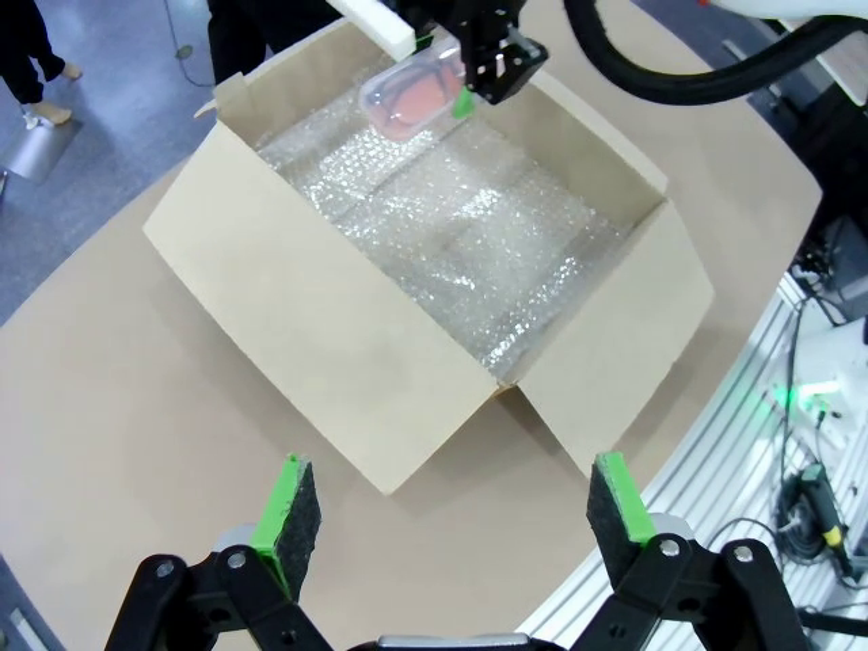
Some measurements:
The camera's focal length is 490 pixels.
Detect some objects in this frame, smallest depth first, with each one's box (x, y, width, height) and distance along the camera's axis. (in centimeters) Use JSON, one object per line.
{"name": "open cardboard box", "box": [145, 22, 568, 472], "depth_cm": 37.3}
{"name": "clear bubble wrap", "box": [258, 90, 369, 292], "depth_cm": 48.8}

